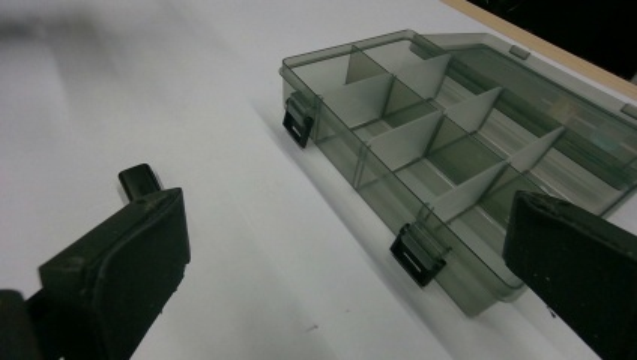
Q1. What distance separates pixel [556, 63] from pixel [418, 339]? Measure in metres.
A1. ~0.365 m

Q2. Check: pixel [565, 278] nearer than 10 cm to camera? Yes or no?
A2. yes

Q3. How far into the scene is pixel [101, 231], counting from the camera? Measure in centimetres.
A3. Estimated at 6.3 cm.

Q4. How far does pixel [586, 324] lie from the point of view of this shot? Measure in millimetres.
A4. Depth: 66 mm.

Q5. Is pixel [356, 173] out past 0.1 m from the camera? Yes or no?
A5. yes

